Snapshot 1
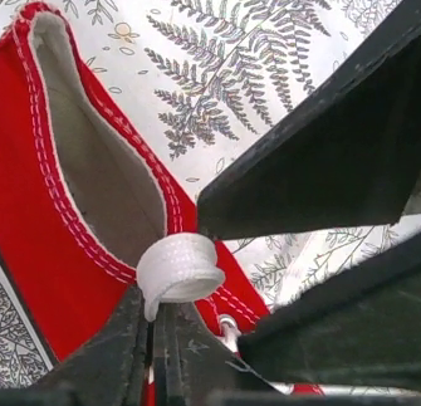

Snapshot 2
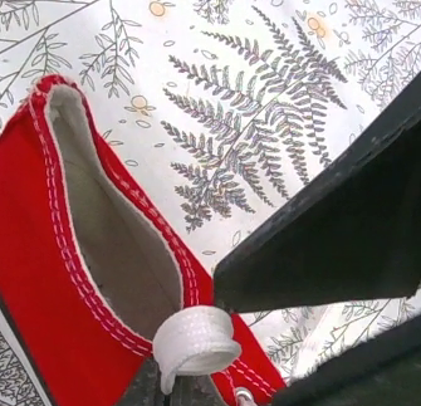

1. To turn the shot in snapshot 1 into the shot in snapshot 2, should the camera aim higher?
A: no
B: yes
B
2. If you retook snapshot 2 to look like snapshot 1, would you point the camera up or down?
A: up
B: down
B
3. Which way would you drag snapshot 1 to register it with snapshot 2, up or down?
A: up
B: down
B
